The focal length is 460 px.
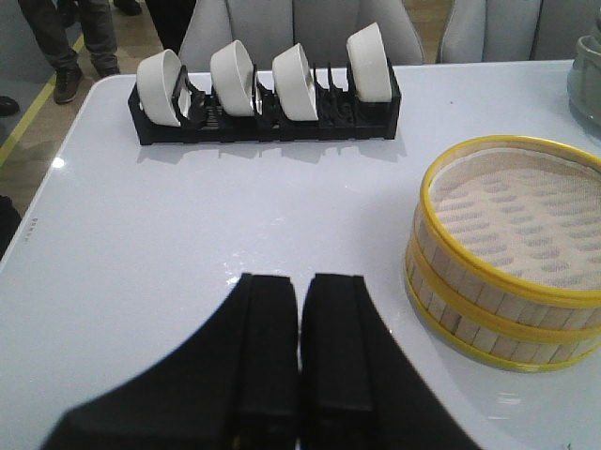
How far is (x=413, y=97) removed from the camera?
0.81m

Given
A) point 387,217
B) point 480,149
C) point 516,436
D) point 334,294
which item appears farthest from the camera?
point 387,217

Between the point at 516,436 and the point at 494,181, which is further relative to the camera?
the point at 494,181

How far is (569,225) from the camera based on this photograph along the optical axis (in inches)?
18.38

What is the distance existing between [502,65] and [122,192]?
2.349 ft

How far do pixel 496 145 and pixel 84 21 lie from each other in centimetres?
223.7

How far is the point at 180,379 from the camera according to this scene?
71 mm

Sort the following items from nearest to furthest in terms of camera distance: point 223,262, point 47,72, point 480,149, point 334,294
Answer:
point 334,294 → point 480,149 → point 223,262 → point 47,72

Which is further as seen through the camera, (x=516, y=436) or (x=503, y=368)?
(x=503, y=368)

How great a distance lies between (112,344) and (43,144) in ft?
6.21

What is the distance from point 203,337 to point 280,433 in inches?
0.86

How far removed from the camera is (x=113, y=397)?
6.6 centimetres

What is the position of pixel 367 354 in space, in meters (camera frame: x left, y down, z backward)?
(-0.012, 0.028, -0.085)

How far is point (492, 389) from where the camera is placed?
1.455 feet

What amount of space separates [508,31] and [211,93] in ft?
2.15

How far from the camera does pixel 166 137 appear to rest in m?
0.72

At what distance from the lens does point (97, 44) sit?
2288 mm

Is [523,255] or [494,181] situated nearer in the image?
[523,255]

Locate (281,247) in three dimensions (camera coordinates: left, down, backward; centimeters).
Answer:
(2.5, 5.3, -57.2)

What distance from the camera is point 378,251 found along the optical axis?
56.5cm

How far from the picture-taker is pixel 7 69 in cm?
250.7

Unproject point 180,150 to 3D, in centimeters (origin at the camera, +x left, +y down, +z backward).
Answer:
(18.6, -8.3, -71.2)

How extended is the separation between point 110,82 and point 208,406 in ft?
2.96
